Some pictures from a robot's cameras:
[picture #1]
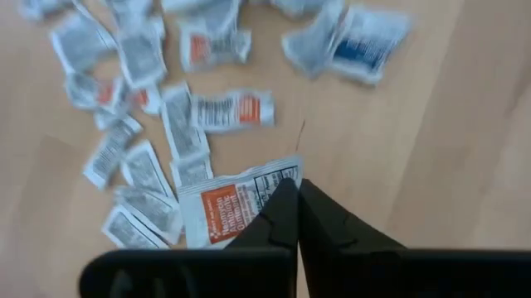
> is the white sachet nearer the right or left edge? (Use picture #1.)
left
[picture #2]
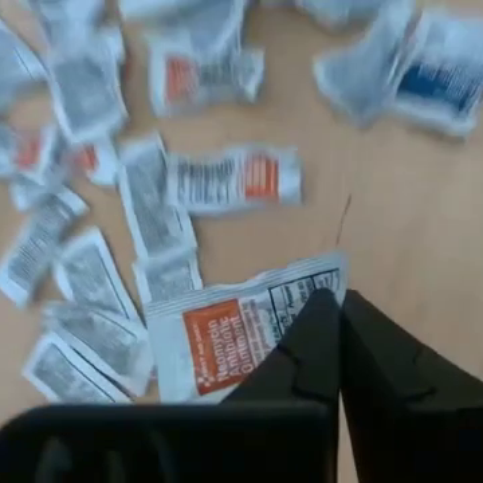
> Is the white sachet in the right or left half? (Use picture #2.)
left
